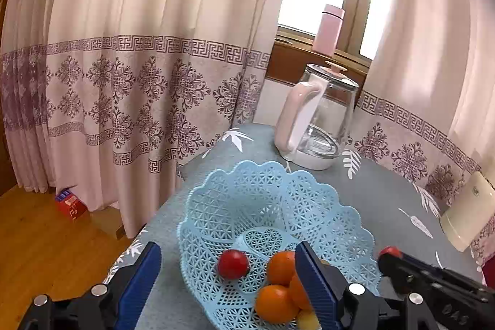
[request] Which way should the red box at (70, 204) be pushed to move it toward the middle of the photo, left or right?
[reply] Right
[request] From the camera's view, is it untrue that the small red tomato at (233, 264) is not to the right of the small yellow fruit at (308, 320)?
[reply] No
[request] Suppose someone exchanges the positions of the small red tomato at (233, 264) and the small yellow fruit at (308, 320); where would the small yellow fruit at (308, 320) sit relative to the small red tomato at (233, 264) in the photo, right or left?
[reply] Left
